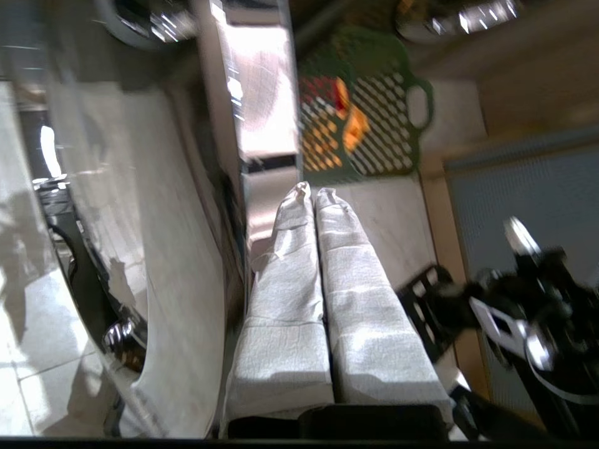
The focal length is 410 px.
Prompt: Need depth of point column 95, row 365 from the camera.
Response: about 87.2 cm

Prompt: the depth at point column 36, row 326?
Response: about 81.3 cm

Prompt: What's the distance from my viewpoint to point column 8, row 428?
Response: about 76.4 cm

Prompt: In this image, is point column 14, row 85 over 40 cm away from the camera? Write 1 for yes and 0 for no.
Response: 1

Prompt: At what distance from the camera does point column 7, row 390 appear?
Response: about 77.3 cm

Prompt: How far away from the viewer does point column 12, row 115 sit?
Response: about 82.6 cm

